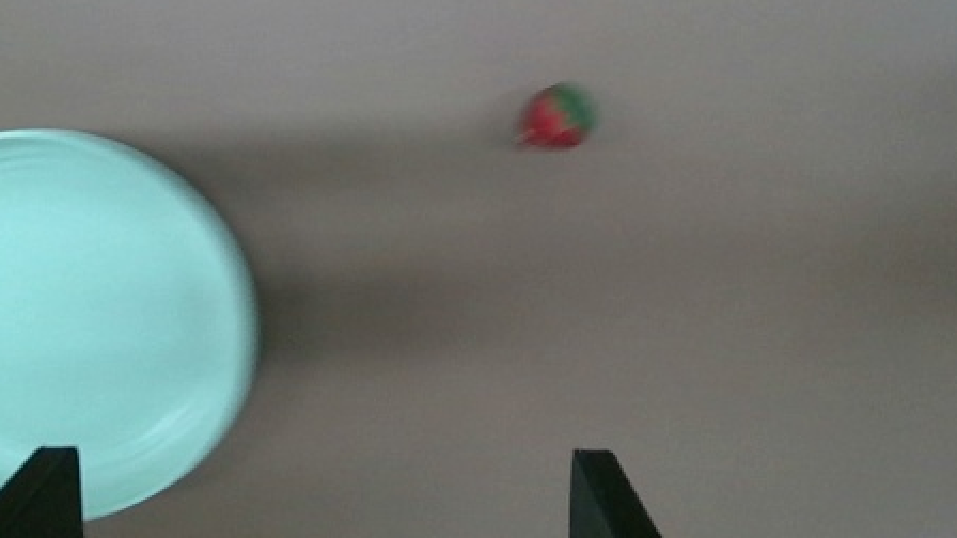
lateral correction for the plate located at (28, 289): Left
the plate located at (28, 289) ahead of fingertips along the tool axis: 24.1 centimeters
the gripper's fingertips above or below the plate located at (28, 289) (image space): Below
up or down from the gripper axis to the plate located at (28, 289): Down
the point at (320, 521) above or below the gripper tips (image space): Below
